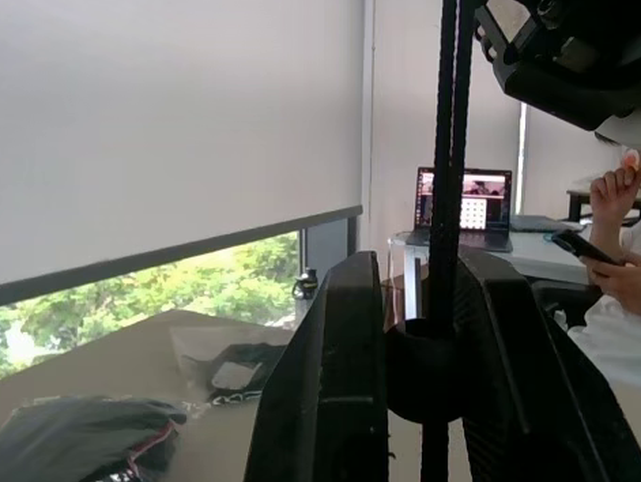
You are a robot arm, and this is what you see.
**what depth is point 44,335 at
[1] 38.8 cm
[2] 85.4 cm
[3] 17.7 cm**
2

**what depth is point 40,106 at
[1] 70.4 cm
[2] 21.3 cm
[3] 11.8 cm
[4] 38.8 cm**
1

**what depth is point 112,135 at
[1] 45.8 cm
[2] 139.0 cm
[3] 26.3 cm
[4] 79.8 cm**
4

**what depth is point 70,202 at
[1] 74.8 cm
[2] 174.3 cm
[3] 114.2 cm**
1

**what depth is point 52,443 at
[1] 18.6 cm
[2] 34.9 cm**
2

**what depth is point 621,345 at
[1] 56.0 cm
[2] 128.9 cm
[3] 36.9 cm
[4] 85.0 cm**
4

